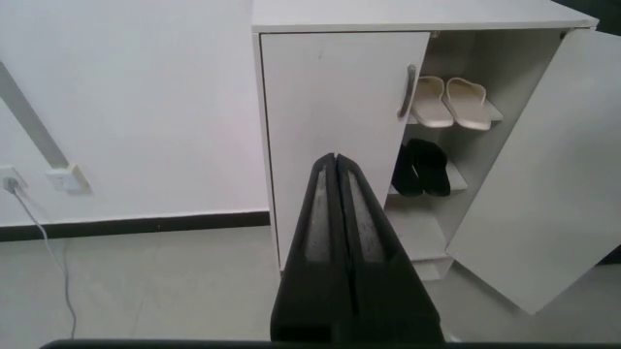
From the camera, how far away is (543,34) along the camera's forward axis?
1.730 feet

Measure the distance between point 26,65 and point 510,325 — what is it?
1.366 metres

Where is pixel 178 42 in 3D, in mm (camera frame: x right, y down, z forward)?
(-277, -291, 671)

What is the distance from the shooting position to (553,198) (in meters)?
0.597

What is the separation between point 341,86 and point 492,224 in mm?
506

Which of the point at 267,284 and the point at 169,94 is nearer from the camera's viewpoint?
the point at 169,94

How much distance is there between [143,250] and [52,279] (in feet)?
0.837

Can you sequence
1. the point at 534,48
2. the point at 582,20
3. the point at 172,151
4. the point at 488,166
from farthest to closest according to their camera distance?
the point at 172,151
the point at 488,166
the point at 534,48
the point at 582,20

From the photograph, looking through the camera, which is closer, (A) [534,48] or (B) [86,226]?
(A) [534,48]

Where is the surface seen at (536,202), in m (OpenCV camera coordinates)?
(0.448, 0.044, 0.625)

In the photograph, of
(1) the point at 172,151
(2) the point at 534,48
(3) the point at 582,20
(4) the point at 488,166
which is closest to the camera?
(3) the point at 582,20

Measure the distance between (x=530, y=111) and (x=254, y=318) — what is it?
0.814 m

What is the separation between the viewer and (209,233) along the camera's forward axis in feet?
3.520

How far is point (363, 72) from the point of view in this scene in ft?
1.521

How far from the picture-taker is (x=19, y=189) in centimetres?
89.7

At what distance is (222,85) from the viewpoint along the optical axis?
0.745 m

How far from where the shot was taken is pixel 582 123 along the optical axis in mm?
513

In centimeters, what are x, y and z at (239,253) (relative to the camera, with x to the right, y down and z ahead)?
(-22.5, 23.7, 102.4)

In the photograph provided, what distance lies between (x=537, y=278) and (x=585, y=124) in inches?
14.31

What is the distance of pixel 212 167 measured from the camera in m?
0.910

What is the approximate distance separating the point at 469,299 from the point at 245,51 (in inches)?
36.51

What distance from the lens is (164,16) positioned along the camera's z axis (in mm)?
636

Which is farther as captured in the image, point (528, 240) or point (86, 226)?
point (86, 226)
